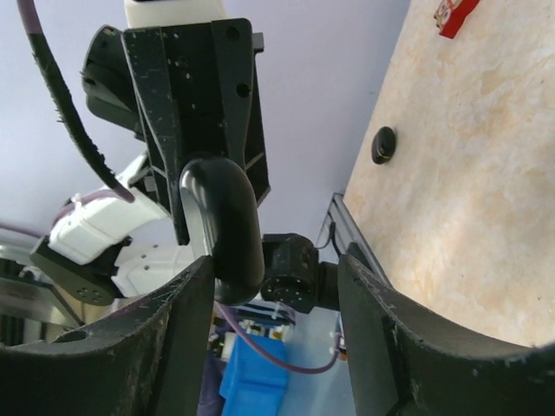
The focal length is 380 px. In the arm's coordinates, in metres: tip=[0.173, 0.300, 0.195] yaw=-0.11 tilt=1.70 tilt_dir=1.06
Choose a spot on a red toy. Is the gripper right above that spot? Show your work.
Red toy: pixel (447, 25)
Going straight down, the gripper lands at: (277, 262)
Gap right in the picture ≈ 0.147 m
Gap up in the picture ≈ 0.357 m
Picture right, in the arm's axes = (cos(yaw), sin(yaw)) = (cos(-0.11), sin(-0.11)) = (0.994, -0.110)
Picture up, in the arm's axes = (-sin(yaw), cos(yaw)) = (0.110, 0.994)
Move = gap right × picture right + gap up × picture up = 0.147 × (0.994, -0.110) + 0.357 × (0.110, 0.994) = (0.185, 0.339) m
Target = tip + move = (0.173, 0.300) + (0.185, 0.339) = (0.358, 0.639) m
Length of the move = √(0.185² + 0.339²) = 0.386 m
Lined up (within 0.02 m)? 0.386 ≥ 0.02, so no
